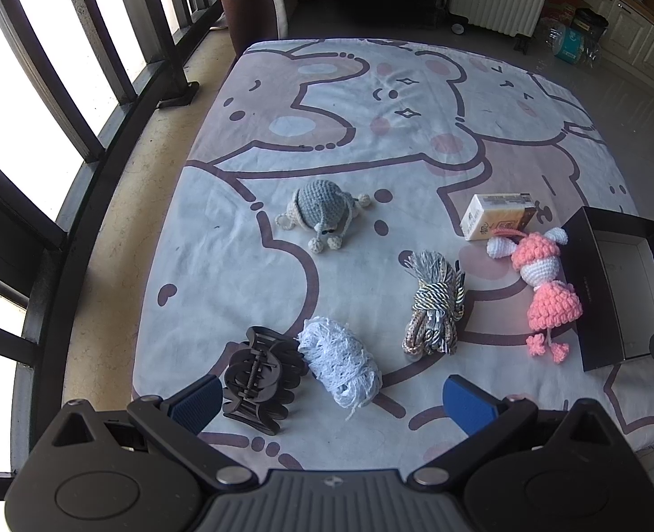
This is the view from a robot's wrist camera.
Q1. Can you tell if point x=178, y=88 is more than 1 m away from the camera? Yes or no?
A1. No.

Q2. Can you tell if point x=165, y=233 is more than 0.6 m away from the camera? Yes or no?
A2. No.

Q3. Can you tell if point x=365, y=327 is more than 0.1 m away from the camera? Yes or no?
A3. Yes.

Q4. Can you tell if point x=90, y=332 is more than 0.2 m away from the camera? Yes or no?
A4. Yes.

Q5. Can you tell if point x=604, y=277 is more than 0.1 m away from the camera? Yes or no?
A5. Yes.

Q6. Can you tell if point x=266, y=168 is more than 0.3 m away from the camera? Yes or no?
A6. Yes.

